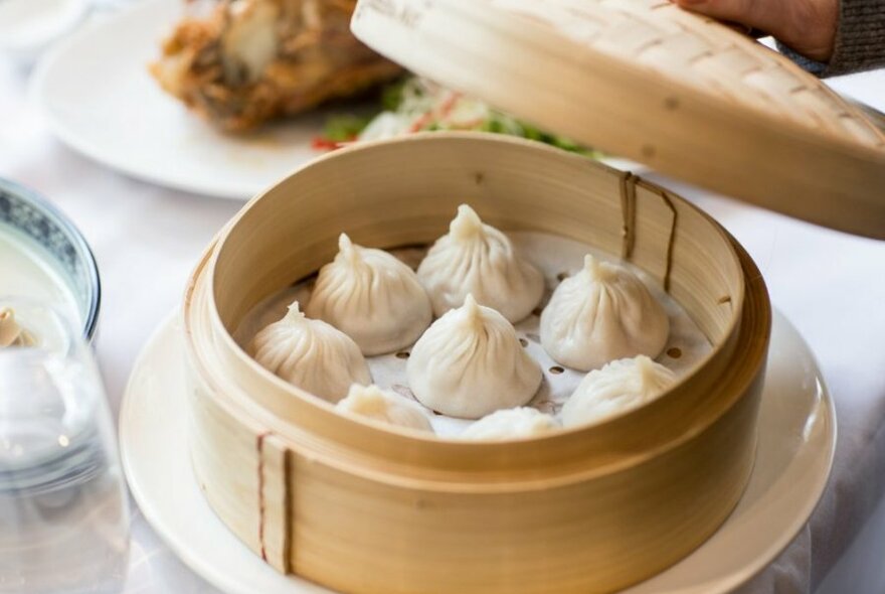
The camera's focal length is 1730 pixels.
Operator: Report the depth value at the shredded salad.
(A) 0.497 m (B) 1.374 m (C) 2.284 m (D) 0.826 m
Robot: D
Operator: Report the depth value at the soup dumpling at pixel (602, 318).
(A) 0.374 m (B) 1.024 m (C) 0.619 m
Robot: C
Operator: Report the depth value at the point at (21, 285).
(A) 0.668 m (B) 0.400 m (C) 1.115 m
Robot: A
Operator: Report the depth value at the perforated steamer base.
(A) 0.657 m (B) 0.955 m (C) 1.389 m
Robot: A
